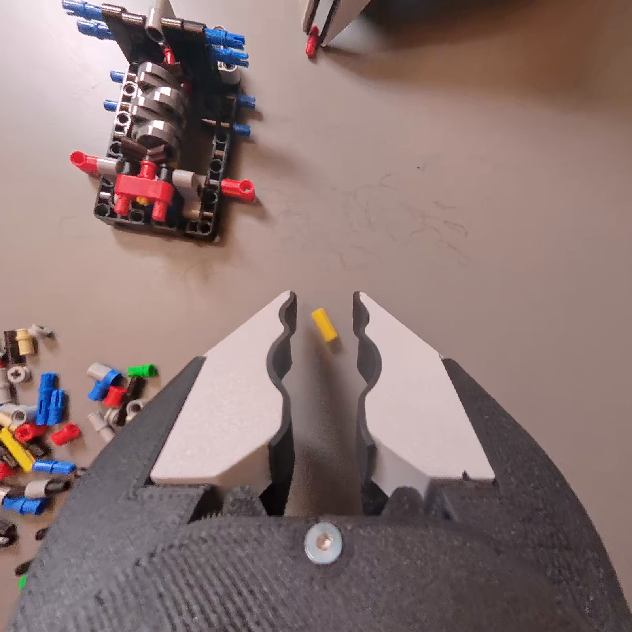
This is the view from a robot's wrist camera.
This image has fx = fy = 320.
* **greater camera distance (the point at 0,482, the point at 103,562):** The point at 0,482.
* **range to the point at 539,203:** 0.18 m.
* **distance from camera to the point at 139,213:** 0.16 m.
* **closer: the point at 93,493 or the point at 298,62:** The point at 93,493.
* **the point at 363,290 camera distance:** 0.17 m.
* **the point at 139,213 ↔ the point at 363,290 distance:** 0.12 m.
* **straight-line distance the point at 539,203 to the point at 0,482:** 0.31 m.
